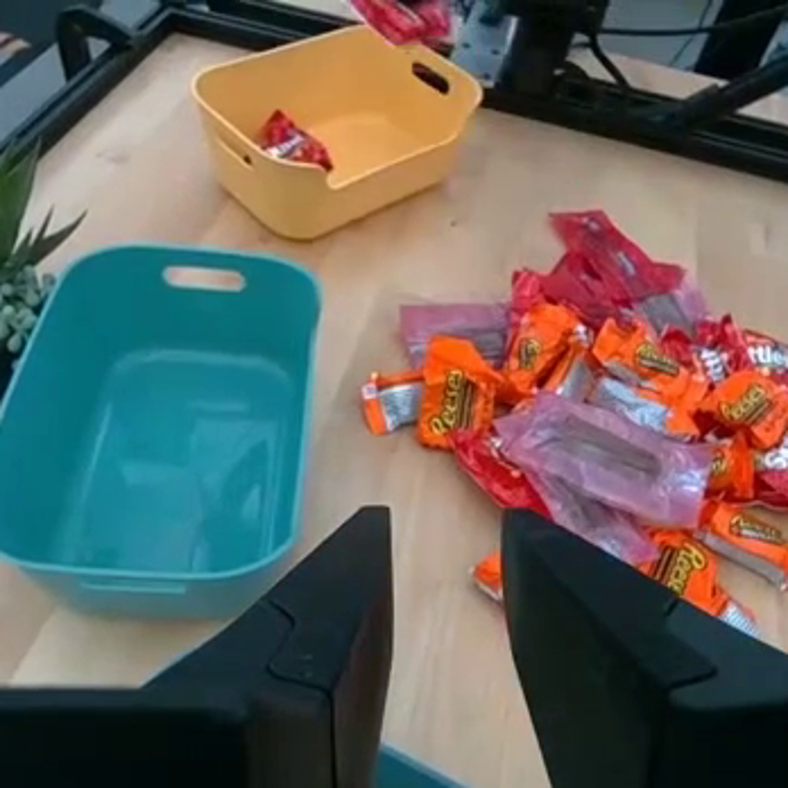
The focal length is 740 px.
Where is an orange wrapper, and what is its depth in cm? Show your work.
Pixel: (463, 381)
Edge pixels: (455, 428), (465, 341)
Size in pixels = √((465 - 455)² + (428 - 341)²) = 88 px
Real size ≈ 5.4 cm
Depth = focal length · real size / size in pixels = 740 · 5.4 / 88 = 45.4 cm
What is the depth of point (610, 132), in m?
0.703
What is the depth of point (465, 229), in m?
0.594
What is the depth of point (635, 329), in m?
0.505
